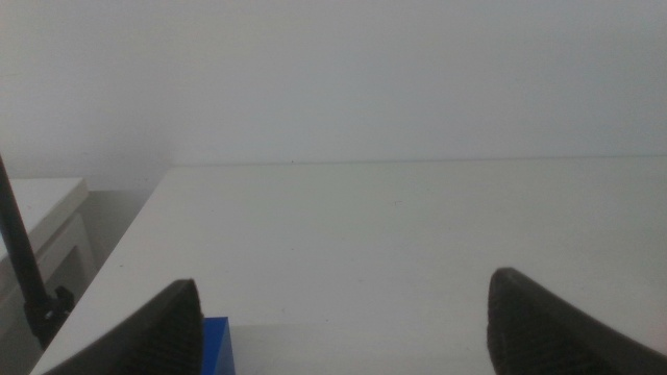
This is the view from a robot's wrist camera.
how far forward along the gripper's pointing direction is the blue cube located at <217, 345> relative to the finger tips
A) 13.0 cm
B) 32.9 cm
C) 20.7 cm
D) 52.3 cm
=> A) 13.0 cm
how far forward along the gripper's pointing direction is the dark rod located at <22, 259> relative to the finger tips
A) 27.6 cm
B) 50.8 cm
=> A) 27.6 cm
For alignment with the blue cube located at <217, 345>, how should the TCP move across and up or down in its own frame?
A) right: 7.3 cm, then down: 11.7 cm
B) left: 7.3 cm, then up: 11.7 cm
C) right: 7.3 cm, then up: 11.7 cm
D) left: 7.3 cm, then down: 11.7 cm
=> D) left: 7.3 cm, then down: 11.7 cm
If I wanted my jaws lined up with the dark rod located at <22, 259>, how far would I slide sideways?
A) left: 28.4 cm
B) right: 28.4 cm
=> A) left: 28.4 cm
